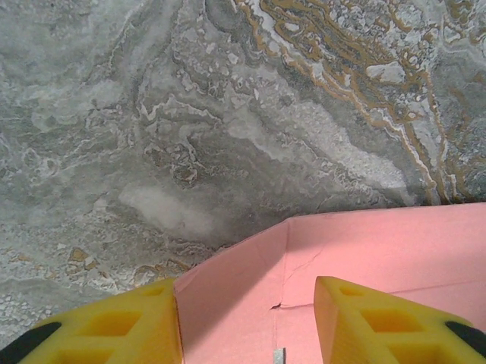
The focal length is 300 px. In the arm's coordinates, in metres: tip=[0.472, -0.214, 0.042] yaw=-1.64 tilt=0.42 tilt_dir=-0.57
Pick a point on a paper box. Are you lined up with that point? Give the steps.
Paper box: pixel (228, 296)
Going straight down, the gripper lands at: (241, 275)
Error right in the image ≈ -0.005 m
Error up in the image ≈ -0.007 m
Image right, in the arm's axes = (cos(yaw), sin(yaw)) = (cos(-1.64), sin(-1.64)) = (-0.069, -0.998)
Image up, in the arm's axes = (-sin(yaw), cos(yaw)) = (0.998, -0.069)
Move = error right * image right + error up * image up = -0.005 * (-0.069, -0.998) + (-0.007) * (0.998, -0.069) = (-0.007, 0.005) m
New position = tip + move = (0.472, -0.214) + (-0.007, 0.005) = (0.465, -0.209) m
Length of the move = sqrt((-0.007)^2 + 0.005^2) = 0.009 m
Lined up (within 0.02 m)? 0.009 < 0.02, so yes
